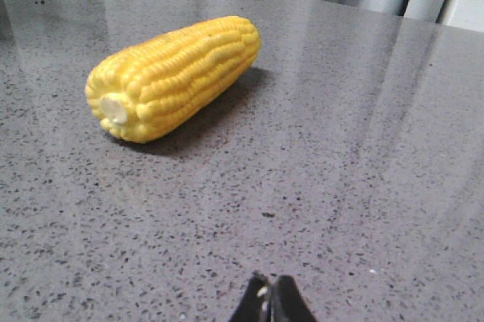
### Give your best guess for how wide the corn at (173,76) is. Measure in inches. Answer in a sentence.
Width-wise, the corn at (173,76) comes in at 1.9 in.

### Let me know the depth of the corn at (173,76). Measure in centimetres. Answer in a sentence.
Seen from the camera, the corn at (173,76) lies at a depth of 22.4 cm.

